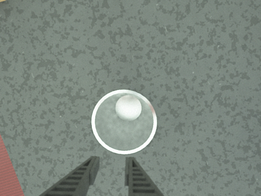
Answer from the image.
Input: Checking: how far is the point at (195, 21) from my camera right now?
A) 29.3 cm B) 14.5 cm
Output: A
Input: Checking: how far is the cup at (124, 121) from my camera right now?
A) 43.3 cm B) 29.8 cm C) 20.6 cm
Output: B
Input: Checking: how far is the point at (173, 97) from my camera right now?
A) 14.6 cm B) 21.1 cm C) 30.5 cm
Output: C
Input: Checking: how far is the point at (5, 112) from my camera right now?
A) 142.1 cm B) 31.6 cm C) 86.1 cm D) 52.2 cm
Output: B
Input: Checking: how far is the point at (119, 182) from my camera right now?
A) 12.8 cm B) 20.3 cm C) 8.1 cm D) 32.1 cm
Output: D
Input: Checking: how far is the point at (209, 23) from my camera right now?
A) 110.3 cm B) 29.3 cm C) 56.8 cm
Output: B
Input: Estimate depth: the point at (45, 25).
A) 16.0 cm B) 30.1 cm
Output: B
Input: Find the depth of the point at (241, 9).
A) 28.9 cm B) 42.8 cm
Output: A
